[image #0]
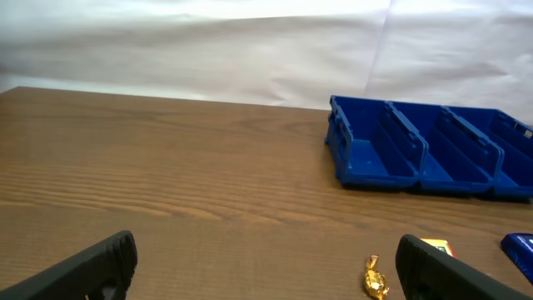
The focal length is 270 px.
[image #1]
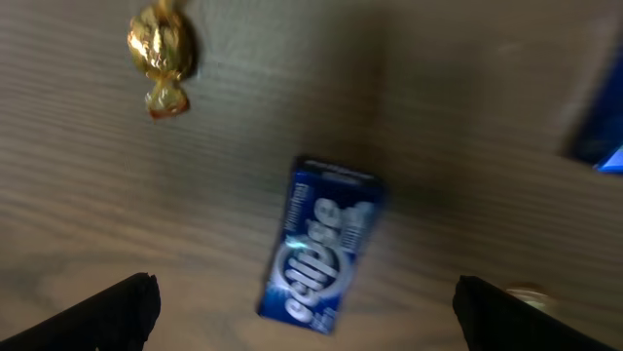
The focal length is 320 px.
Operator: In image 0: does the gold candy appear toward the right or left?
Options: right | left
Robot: right
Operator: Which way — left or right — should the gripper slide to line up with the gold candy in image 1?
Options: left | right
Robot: left
